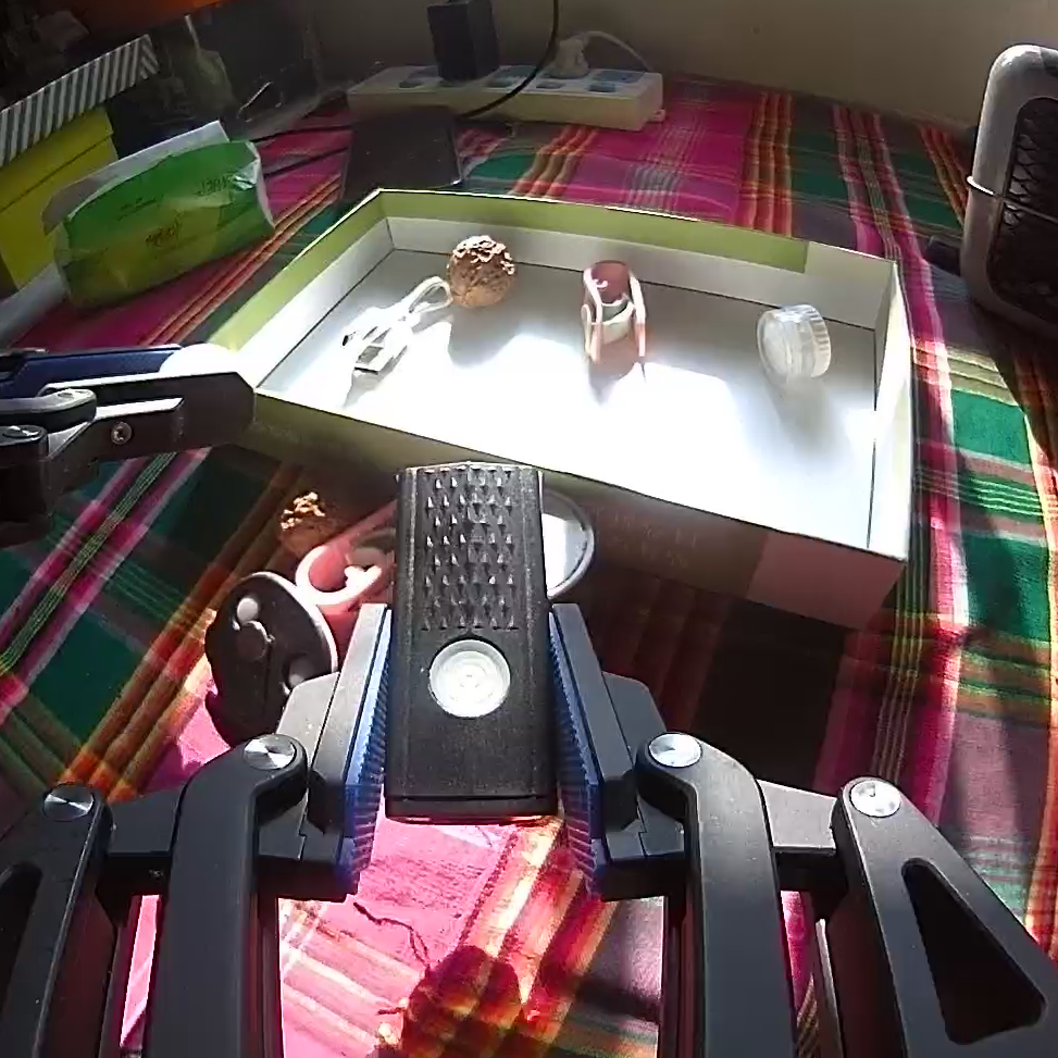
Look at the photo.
### If the gripper picked up the pink carabiner, would it bring it closer to the camera or farther from the camera to place it at the round button? Format: JSON
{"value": "closer"}

### Quick check: is the round button narrow enough for fingers that open to 3.2 centimeters? Format: JSON
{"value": true}

